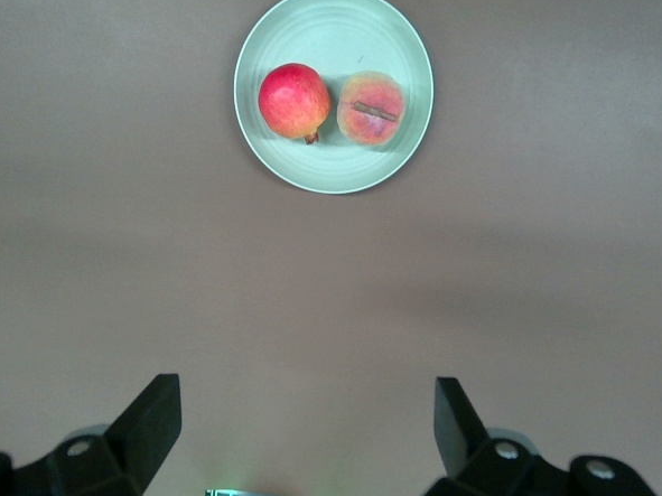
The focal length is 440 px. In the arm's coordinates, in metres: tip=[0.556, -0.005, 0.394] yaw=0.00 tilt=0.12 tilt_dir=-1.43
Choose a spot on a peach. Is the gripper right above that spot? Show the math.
Peach: pixel (371, 109)
Spot straight below the gripper: (322, 204)
Gap right in the image ≈ 0.054 m
Gap up in the image ≈ 0.112 m
Image right, in the arm's axes = (cos(yaw), sin(yaw)) = (cos(0.00), sin(0.00)) = (1.000, 0.000)
Image up, in the arm's axes = (-sin(yaw), cos(yaw)) = (0.000, 1.000)
Move = gap right × image right + gap up × image up = 0.054 × (1.000, 0.000) + 0.112 × (0.000, 1.000) = (0.054, 0.112) m
Target = tip + move = (0.556, -0.005) + (0.054, 0.112) = (0.610, 0.107) m
Length of the move = √(0.054² + 0.112²) = 0.124 m
Lined up (within 0.02 m)? 0.124 ≥ 0.02, so no
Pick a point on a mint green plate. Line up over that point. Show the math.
Mint green plate: pixel (338, 30)
Spot straight below the gripper: (322, 204)
Gap right in the image ≈ 0.023 m
Gap up in the image ≈ 0.201 m
Image right, in the arm's axes = (cos(yaw), sin(yaw)) = (cos(0.00), sin(0.00)) = (1.000, 0.000)
Image up, in the arm's axes = (-sin(yaw), cos(yaw)) = (0.000, 1.000)
Move = gap right × image right + gap up × image up = 0.023 × (1.000, 0.000) + 0.201 × (0.000, 1.000) = (0.023, 0.201) m
Target = tip + move = (0.556, -0.005) + (0.023, 0.201) = (0.579, 0.196) m
Length of the move = √(0.023² + 0.201²) = 0.202 m
Lined up to begin with (within 0.02 m)? 0.202 ≥ 0.02, so no
